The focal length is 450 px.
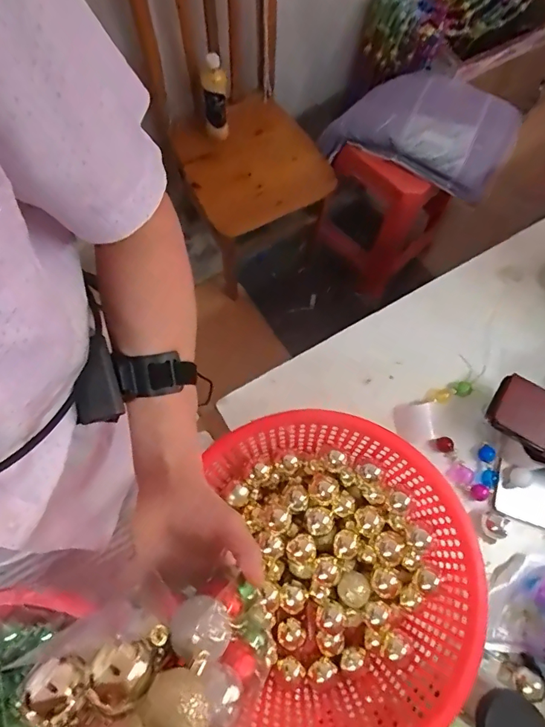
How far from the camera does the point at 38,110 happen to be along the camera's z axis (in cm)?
23.5

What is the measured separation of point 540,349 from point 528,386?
121mm

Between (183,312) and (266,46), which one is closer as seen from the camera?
(183,312)

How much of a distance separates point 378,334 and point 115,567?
0.530 metres

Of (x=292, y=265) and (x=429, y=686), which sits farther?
(x=292, y=265)

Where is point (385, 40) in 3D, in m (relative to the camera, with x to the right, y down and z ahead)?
(0.318, -0.906, 1.257)

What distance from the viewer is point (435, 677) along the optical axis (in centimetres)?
49.5

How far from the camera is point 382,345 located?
73.7 centimetres

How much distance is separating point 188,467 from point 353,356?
0.407 meters

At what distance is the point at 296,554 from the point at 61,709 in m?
0.338

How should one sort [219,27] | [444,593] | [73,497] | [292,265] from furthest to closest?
1. [292,265]
2. [219,27]
3. [444,593]
4. [73,497]

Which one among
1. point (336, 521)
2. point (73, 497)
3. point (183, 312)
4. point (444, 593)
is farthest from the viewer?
point (336, 521)

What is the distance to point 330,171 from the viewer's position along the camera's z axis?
1.195 meters

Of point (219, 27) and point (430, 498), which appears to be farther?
point (219, 27)

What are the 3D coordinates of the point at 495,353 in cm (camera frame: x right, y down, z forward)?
(36.1, -1.6, 72.4)

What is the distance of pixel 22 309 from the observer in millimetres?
250

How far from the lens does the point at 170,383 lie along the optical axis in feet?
1.265

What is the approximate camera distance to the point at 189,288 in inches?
15.34

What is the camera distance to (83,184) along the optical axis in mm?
281

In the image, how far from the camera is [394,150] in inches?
45.57

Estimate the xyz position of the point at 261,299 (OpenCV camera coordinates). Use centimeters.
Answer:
(-3.9, -23.4, 164.5)

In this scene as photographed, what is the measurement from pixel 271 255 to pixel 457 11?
891mm

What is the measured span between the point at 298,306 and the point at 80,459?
1.274 metres
